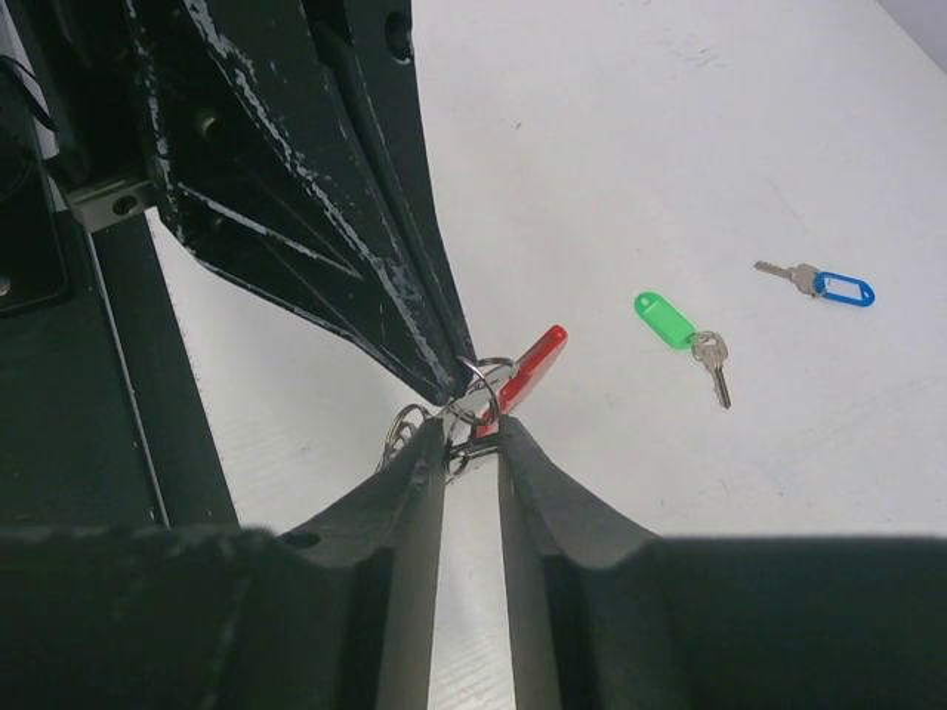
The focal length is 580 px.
Which way should the camera turn, right or left, for the green-tagged key located at <656, 311> to still be visible after whatever is at the centre of the current view has left the frame?
right
After a quarter turn to the right, which edge would the blue-tagged key located at <826, 284> be closer to, the bottom or top?
bottom
If someone meant to list the green-tagged key located at <656, 311> and the blue-tagged key located at <826, 284> from left to right but mistakenly went right to left, which would they name first, the blue-tagged key located at <826, 284> or the green-tagged key located at <656, 311>?
the blue-tagged key
